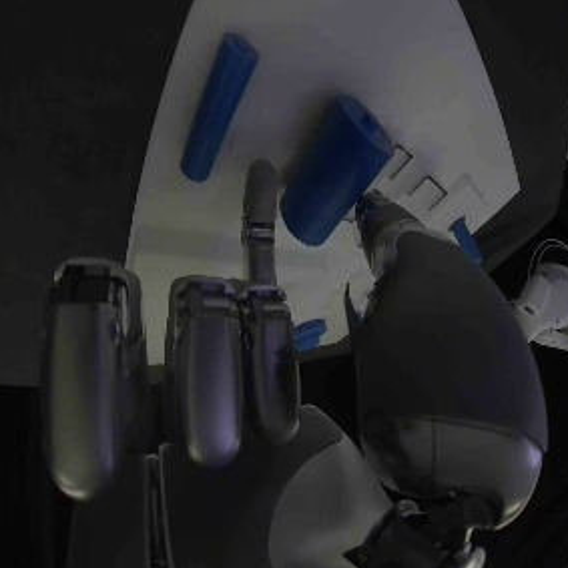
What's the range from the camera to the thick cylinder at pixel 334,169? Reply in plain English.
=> The depth is 11.7 centimeters.
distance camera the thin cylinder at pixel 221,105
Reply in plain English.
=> 9.1 centimeters.
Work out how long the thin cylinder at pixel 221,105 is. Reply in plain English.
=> Estimated 5.2 centimeters.
